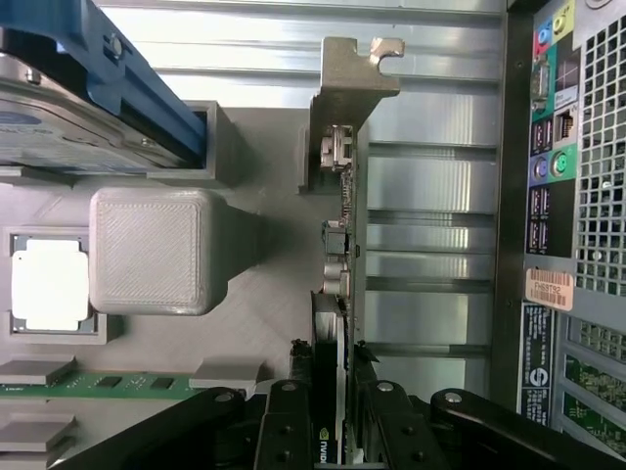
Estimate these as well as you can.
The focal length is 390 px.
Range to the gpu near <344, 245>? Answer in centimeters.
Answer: ~14.5 cm
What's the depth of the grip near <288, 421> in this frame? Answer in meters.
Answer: ~0.087 m
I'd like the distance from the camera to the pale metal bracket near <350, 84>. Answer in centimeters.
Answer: ~10.8 cm
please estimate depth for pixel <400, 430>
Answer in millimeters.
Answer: ~83 mm
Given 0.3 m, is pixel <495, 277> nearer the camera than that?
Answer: Yep
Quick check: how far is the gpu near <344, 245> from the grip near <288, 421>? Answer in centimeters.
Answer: ~7.3 cm
